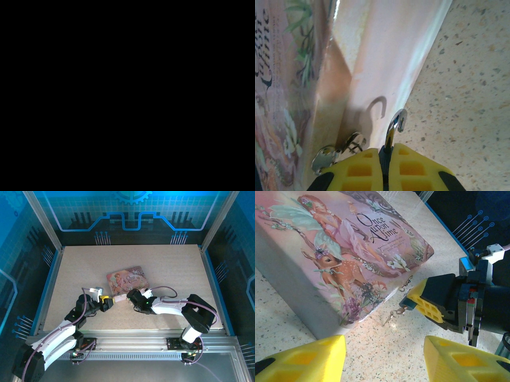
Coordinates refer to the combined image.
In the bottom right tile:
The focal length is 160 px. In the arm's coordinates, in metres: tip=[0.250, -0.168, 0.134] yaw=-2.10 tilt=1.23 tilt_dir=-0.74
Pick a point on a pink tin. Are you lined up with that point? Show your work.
Pink tin: at (334, 250)
Going straight down, the gripper lands at: (359, 357)
Error right in the picture ≈ -0.042 m
Error up in the picture ≈ 0.102 m
Picture right, in the arm's axes = (cos(yaw), sin(yaw)) = (cos(-2.10), sin(-2.10)) = (-0.505, -0.863)
Picture up, in the arm's axes = (-sin(yaw), cos(yaw)) = (0.863, -0.505)
Move = error right * picture right + error up * picture up = -0.042 * (-0.505, -0.863) + 0.102 * (0.863, -0.505) = (0.109, -0.015) m
Goal = tip + move = (0.250, -0.168) + (0.109, -0.015) = (0.359, -0.183) m
Length of the move = sqrt(0.109^2 + (-0.015)^2) = 0.110 m
Lined up (within 0.02 m)? 0.110 >= 0.02, so no
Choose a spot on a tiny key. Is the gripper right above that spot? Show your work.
Tiny key: at (390, 318)
Going straight down, the gripper lands at: (359, 357)
Error right in the picture ≈ 0.081 m
Error up in the picture ≈ 0.095 m
Picture right, in the arm's axes = (cos(yaw), sin(yaw)) = (cos(-2.10), sin(-2.10)) = (-0.505, -0.863)
Picture up, in the arm's axes = (-sin(yaw), cos(yaw)) = (0.863, -0.505)
Move = error right * picture right + error up * picture up = 0.081 * (-0.505, -0.863) + 0.095 * (0.863, -0.505) = (0.041, -0.118) m
Goal = tip + move = (0.250, -0.168) + (0.041, -0.118) = (0.291, -0.286) m
Length of the move = sqrt(0.041^2 + (-0.118)^2) = 0.125 m
Lined up (within 0.02 m)? 0.125 >= 0.02, so no
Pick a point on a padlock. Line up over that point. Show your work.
Padlock: at (404, 306)
Going straight down, the gripper lands at: (359, 357)
Error right in the picture ≈ 0.077 m
Error up in the picture ≈ 0.092 m
Picture right, in the arm's axes = (cos(yaw), sin(yaw)) = (cos(-2.10), sin(-2.10)) = (-0.505, -0.863)
Picture up, in the arm's axes = (-sin(yaw), cos(yaw)) = (0.863, -0.505)
Move = error right * picture right + error up * picture up = 0.077 * (-0.505, -0.863) + 0.092 * (0.863, -0.505) = (0.041, -0.113) m
Goal = tip + move = (0.250, -0.168) + (0.041, -0.113) = (0.291, -0.281) m
Length of the move = sqrt(0.041^2 + (-0.113)^2) = 0.120 m
Lined up to begin with (within 0.02 m)? 0.120 >= 0.02, so no
